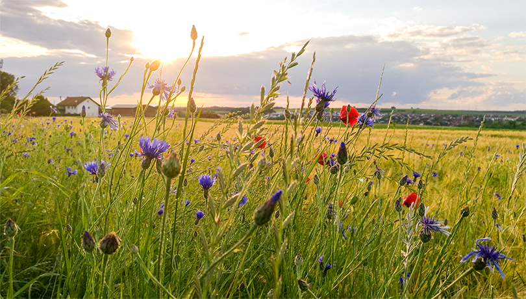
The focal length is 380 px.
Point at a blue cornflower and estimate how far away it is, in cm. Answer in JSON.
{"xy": [487, 255], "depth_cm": 31.3}
